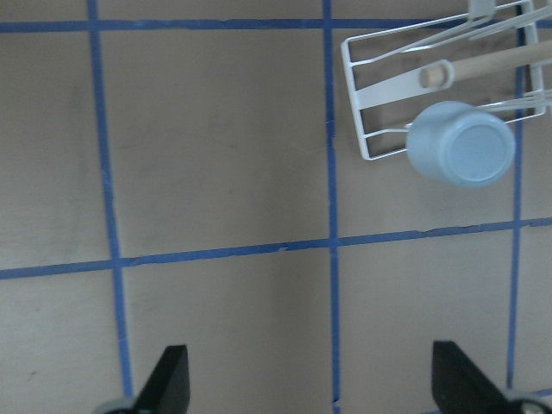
**Question:** Compute the norm of the vector from pixel column 363, row 110 to pixel column 408, row 28.
1: 211 millimetres 2: 443 millimetres 3: 101 millimetres 4: 929 millimetres
**Answer:** 3: 101 millimetres

**Question:** Report the depth value at pixel column 363, row 110.
1: 263 millimetres 2: 442 millimetres 3: 742 millimetres
**Answer:** 2: 442 millimetres

**Question:** Distance of pixel column 454, row 35 from the lens?
1: 950 millimetres 2: 448 millimetres 3: 211 millimetres
**Answer:** 2: 448 millimetres

**Question:** depth of pixel column 408, row 28
1: 284 millimetres 2: 435 millimetres
**Answer:** 2: 435 millimetres

